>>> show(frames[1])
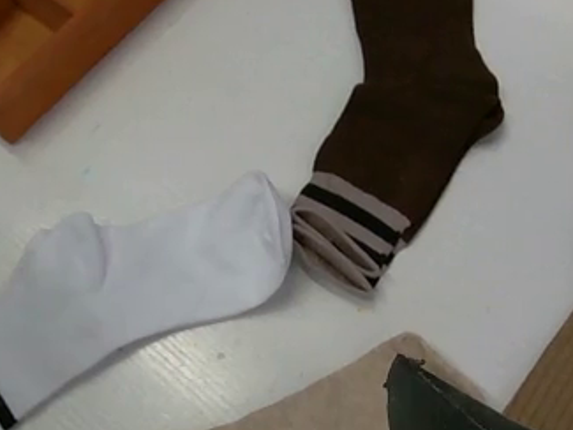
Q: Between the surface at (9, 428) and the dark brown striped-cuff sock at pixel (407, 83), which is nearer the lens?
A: the surface at (9, 428)
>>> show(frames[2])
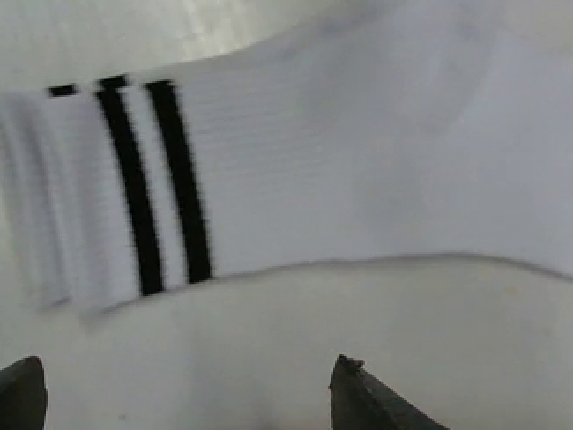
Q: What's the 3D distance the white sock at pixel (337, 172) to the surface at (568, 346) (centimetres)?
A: 11.3 cm
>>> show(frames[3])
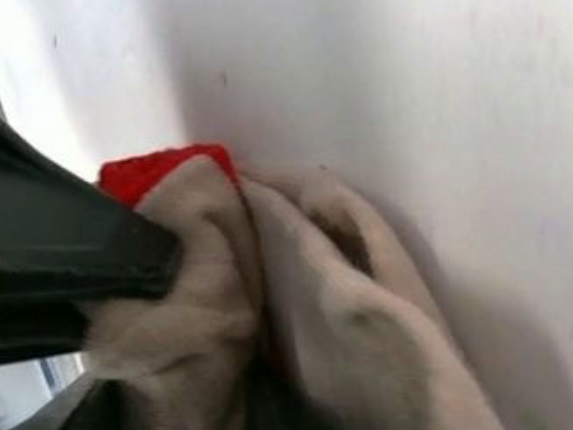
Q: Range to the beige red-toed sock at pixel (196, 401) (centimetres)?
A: 11.9 cm
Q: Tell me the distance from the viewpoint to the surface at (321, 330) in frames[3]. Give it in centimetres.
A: 10.8 cm
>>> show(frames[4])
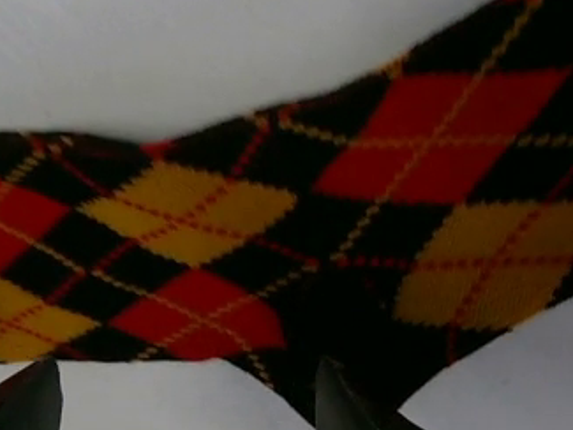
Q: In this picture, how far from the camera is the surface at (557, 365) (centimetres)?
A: 20.6 cm
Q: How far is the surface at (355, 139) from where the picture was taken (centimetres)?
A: 17.3 cm
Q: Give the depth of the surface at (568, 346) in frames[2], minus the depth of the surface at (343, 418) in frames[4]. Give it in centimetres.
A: 15.9 cm
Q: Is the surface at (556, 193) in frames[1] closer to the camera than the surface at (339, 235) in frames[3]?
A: no
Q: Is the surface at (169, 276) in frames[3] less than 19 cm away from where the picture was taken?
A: yes
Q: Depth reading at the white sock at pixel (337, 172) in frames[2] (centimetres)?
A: 26.0 cm
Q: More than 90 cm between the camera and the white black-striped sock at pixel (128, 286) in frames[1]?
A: no
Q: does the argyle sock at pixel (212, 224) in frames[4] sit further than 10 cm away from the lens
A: yes
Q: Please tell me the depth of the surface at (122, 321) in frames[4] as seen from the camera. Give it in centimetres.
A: 20.6 cm
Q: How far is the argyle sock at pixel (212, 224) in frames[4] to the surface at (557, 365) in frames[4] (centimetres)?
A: 10.8 cm
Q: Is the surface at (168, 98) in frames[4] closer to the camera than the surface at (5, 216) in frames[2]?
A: yes
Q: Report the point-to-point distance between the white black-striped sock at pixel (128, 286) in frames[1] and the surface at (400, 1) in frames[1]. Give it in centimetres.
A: 28.5 cm
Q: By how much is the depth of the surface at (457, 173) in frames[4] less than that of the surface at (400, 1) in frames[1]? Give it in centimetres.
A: 35.4 cm
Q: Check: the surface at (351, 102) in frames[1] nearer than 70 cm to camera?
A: yes
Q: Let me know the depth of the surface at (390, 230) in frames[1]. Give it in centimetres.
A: 45.3 cm
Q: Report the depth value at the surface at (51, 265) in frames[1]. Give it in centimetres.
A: 43.6 cm
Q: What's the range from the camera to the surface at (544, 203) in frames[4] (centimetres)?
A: 17.6 cm
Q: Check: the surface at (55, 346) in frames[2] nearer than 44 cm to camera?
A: yes
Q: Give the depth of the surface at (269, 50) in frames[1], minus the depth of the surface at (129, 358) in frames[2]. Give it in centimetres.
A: 27.0 cm
